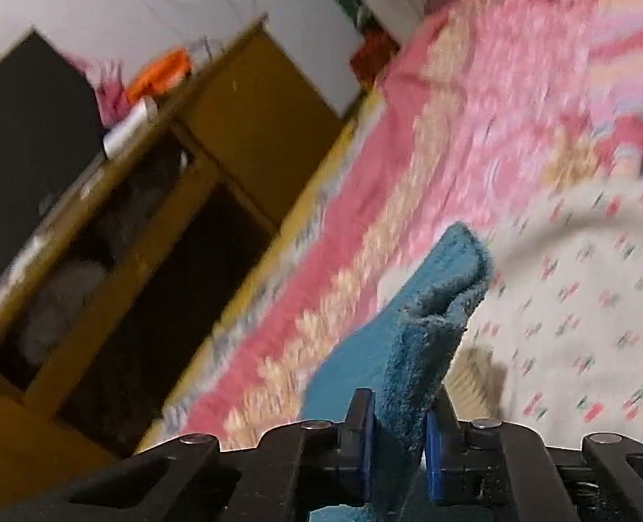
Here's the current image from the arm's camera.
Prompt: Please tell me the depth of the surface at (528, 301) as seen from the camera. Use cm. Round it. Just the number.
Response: 37

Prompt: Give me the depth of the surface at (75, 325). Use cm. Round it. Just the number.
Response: 97

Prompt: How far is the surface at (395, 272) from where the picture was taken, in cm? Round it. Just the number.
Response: 52

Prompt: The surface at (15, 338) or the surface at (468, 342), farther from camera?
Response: surface at (15, 338)

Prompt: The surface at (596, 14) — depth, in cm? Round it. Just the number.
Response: 62

